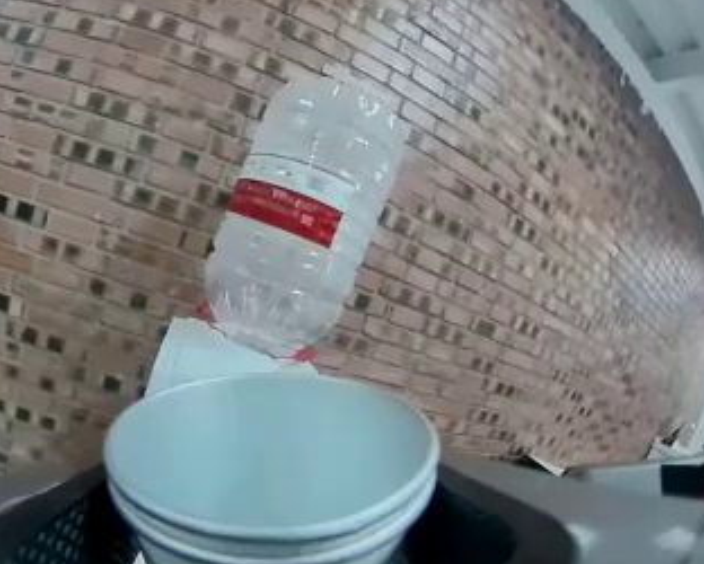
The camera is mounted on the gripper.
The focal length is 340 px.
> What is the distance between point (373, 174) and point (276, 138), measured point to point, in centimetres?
15.3 cm
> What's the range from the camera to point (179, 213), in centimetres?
72.4 cm
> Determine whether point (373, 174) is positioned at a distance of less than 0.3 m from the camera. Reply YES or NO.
NO
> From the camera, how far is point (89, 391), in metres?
0.685 m
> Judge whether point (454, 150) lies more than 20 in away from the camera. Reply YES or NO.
YES
